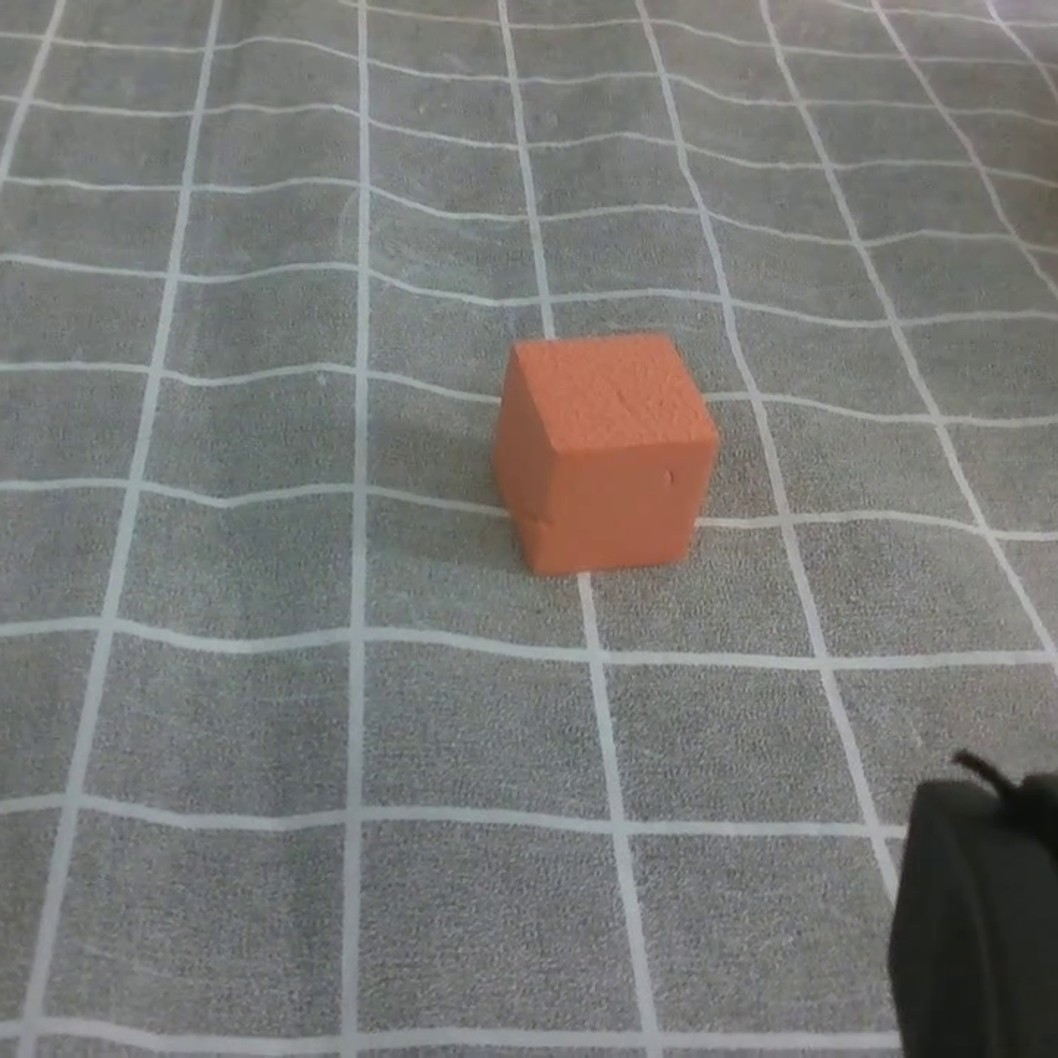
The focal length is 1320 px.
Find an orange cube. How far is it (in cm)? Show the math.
Pixel: (606, 447)
Endpoints: (598, 337), (614, 568)
Size in pixels = √((614 - 598)² + (568 - 337)²) = 232 px
True size ≈ 4.9 cm
Depth = focal length · true size / size in pixels = 1320 · 4.9 / 232 = 27.9 cm
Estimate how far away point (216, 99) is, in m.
0.402
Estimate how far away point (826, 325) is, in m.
0.360
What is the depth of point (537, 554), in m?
0.277
